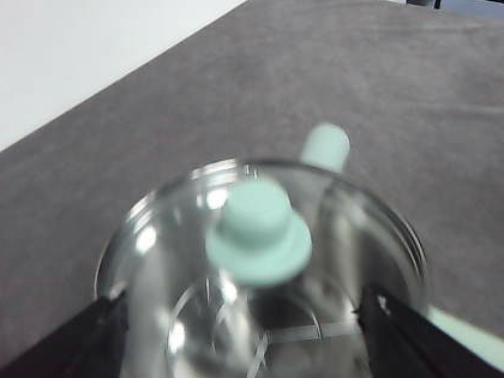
Query: Is the mint-green knob @ (257,243) less than 30 cm away from the gripper tips or not?
A: No
B: Yes
Result: B
